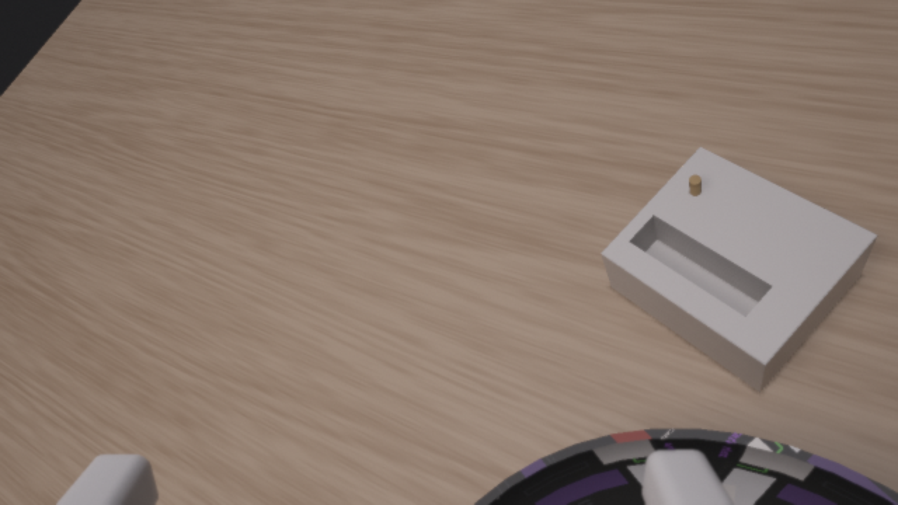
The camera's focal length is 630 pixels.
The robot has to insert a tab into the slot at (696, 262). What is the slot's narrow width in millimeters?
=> 18
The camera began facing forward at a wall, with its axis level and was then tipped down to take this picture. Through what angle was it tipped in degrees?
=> 55
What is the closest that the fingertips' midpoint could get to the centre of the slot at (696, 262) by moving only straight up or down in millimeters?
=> 134
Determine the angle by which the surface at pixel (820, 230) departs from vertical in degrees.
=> 90
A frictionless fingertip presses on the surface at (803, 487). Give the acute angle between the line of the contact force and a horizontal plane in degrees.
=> 21
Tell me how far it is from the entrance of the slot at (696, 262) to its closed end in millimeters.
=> 24
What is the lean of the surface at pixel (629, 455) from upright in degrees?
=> 13
